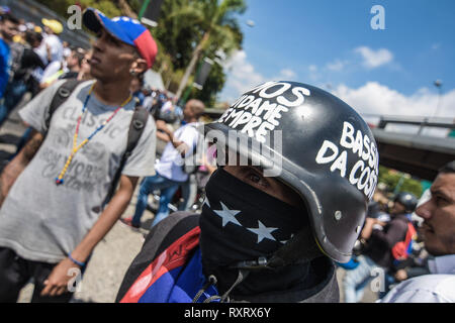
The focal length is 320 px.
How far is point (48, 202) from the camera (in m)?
0.681
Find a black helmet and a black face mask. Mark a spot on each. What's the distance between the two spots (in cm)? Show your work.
Black helmet: at (308, 153), depth ≈ 52.2 cm
Black face mask: at (243, 224), depth ≈ 53.3 cm
Difference across the image ≈ 16.1 cm
Depth difference = 53.3 - 52.2 = 1.1 cm
Distance = √(difference across the image² + depth difference²) = √(16.1² + 1.1²) = 16.1 cm
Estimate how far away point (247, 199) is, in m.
0.539
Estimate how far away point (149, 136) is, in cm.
75.2
